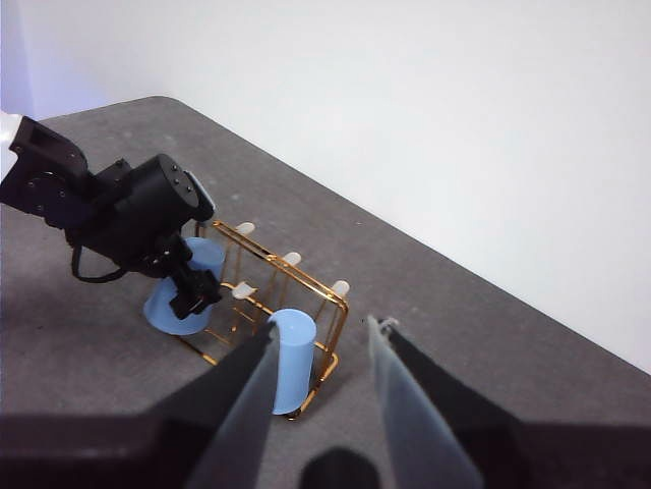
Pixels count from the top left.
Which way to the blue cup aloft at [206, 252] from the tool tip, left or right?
left
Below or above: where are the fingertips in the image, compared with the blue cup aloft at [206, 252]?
below
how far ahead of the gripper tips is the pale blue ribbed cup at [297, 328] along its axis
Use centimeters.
33
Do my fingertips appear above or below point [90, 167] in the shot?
below
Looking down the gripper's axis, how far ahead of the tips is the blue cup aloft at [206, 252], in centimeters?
39
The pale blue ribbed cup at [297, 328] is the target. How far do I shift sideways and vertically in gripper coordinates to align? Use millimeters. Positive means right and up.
[-40, -203]
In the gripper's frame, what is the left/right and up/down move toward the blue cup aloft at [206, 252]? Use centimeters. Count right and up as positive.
[-15, -14]
